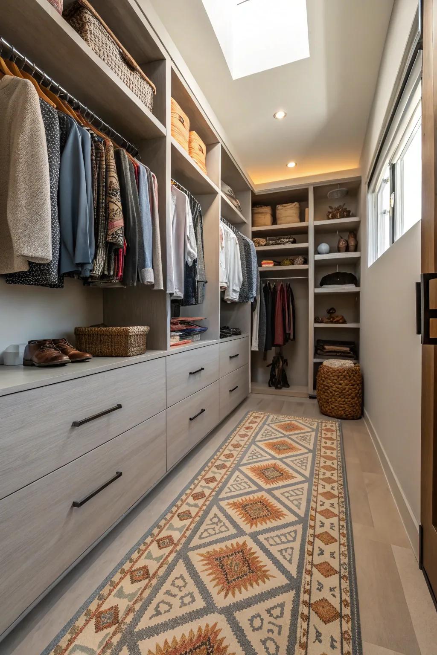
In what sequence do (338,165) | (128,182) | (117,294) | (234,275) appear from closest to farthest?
(128,182), (117,294), (234,275), (338,165)

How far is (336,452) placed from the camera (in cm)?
201

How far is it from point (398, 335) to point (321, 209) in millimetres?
2687

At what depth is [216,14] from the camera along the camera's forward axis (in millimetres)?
1758

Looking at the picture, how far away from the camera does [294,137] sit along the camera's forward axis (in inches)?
109

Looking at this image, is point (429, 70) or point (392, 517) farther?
point (392, 517)

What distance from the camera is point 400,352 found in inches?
57.7

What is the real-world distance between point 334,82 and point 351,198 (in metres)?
1.59

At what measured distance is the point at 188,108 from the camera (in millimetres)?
2053

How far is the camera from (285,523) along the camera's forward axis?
4.27 ft

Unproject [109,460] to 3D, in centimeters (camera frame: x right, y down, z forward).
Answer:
(-42, 51, 115)

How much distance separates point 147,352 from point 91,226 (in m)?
0.67

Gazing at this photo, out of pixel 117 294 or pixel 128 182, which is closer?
pixel 128 182

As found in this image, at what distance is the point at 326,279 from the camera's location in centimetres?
346

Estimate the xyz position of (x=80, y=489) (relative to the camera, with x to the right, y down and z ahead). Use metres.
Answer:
(-0.47, 0.55, 1.01)

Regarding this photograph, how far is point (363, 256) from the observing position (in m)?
2.85

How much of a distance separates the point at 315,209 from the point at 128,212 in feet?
9.94

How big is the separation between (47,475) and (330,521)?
1.16m

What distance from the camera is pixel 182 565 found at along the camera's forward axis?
1073 millimetres

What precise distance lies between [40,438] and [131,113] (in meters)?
1.49

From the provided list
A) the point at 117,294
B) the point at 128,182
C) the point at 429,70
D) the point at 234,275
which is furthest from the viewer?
the point at 234,275

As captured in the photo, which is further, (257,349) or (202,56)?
(257,349)

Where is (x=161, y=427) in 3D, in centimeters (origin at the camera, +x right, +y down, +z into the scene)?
(-29, 51, 151)
